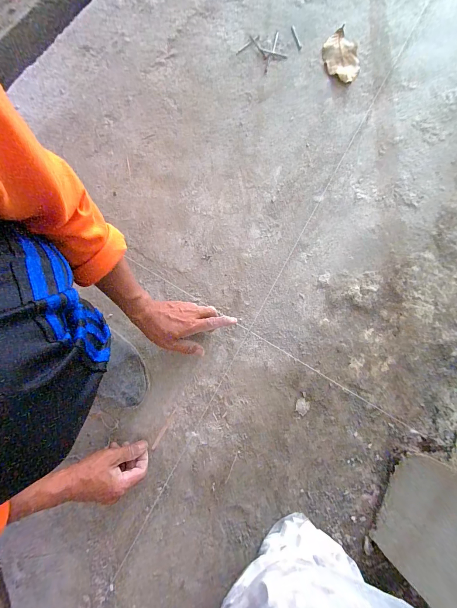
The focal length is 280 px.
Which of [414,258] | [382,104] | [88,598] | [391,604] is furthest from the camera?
[382,104]

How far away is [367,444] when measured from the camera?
1.769ft

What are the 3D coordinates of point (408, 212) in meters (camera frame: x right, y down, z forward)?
(0.416, -0.213, 0.654)

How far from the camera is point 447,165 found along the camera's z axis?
2.243 feet

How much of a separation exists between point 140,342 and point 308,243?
41.3 cm

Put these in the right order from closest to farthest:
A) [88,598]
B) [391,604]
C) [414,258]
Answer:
[391,604] → [88,598] → [414,258]

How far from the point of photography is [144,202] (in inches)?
24.67

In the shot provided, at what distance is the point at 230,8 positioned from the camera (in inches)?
29.79

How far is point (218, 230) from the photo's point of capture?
2.027ft

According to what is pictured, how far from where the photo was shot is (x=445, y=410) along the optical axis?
0.528m

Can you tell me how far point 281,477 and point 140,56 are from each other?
3.328 ft

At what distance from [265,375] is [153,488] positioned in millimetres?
286

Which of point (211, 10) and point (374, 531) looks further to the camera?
point (211, 10)

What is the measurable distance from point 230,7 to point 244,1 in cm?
5.9

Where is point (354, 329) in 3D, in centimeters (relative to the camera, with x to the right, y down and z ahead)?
(26.0, 5.4, 58.1)

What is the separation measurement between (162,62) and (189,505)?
3.264 ft

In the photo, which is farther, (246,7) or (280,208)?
(246,7)

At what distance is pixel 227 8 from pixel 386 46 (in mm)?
439

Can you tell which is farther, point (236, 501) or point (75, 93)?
point (75, 93)

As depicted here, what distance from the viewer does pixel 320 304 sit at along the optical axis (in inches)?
23.28

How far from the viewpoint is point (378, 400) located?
21.85 inches

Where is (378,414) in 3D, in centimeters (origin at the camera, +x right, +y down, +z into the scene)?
(29.2, 21.5, 55.0)

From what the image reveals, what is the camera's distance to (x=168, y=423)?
0.531 m
